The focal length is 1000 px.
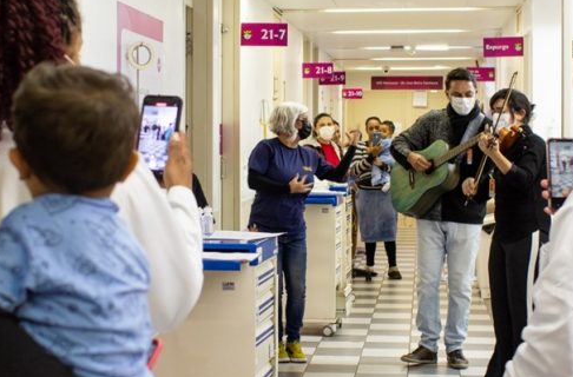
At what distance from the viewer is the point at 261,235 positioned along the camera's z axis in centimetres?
418

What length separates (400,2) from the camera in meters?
13.2

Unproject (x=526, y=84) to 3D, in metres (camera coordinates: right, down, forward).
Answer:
(3.04, -1.32, 12.66)

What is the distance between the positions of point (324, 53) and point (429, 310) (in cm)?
1534

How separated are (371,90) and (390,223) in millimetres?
19474

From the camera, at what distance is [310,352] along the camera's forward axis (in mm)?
6680

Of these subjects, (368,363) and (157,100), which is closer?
(157,100)

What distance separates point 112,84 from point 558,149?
2.99m

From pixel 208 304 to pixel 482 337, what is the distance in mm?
3869

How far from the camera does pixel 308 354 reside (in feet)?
21.8

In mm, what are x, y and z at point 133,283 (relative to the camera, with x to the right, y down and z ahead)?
(-172, 107, 1124)

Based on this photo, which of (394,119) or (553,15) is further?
(394,119)

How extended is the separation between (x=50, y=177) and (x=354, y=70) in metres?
25.9

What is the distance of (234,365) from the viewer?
3.76 m

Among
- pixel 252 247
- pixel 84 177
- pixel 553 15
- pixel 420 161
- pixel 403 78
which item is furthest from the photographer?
pixel 403 78

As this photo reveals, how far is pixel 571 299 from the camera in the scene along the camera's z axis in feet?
5.69

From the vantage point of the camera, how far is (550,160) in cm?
384

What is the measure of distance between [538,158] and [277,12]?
9.37m

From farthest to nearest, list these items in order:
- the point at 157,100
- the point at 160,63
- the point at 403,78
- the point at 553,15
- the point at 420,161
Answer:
the point at 403,78, the point at 553,15, the point at 160,63, the point at 420,161, the point at 157,100

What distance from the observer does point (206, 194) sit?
392 inches

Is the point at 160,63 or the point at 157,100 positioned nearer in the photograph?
the point at 157,100

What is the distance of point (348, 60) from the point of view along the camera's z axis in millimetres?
23460

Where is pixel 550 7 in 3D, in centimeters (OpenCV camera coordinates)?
(323, -222, 1221)
